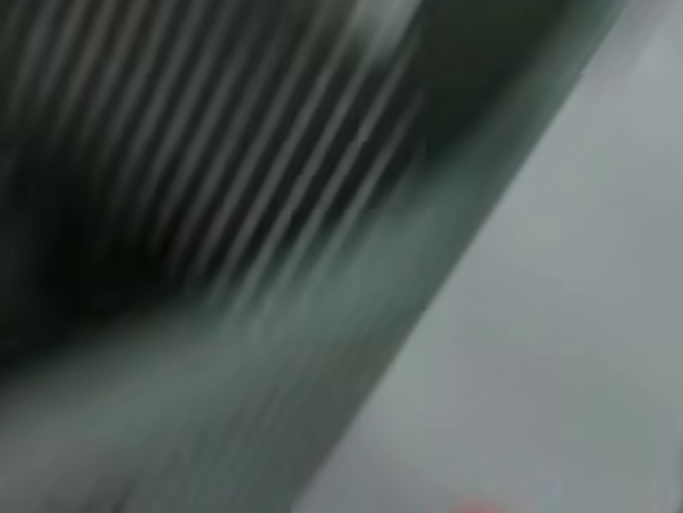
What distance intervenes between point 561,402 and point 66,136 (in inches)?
8.34

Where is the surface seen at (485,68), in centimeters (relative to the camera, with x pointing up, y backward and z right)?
(5.1, -34.8, 3.9)

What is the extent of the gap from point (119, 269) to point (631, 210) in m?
0.282

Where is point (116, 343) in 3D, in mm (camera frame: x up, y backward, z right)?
(-27, -408, -70)

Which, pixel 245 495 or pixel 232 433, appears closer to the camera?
pixel 232 433

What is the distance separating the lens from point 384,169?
0.377 meters

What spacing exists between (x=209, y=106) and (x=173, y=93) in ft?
0.048

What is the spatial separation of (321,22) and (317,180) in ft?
0.154

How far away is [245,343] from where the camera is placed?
21.8 cm

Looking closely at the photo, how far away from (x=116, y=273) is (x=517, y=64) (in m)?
0.158

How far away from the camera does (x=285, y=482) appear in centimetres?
34.3

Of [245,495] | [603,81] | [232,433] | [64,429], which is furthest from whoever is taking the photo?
[603,81]

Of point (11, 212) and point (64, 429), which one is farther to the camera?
point (11, 212)

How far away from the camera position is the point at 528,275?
54.4 centimetres

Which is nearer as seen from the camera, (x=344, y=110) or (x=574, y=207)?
(x=344, y=110)

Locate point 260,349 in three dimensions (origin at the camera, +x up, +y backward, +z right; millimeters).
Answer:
(-16, -219, -14)

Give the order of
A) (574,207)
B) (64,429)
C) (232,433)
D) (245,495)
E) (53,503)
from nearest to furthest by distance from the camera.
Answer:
(64,429), (53,503), (232,433), (245,495), (574,207)

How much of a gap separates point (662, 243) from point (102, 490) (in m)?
0.426

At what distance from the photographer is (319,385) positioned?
0.984ft

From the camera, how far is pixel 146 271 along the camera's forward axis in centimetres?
43.3

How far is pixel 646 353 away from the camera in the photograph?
0.544 m

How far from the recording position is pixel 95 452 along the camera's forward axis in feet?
0.701

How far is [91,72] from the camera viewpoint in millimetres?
433
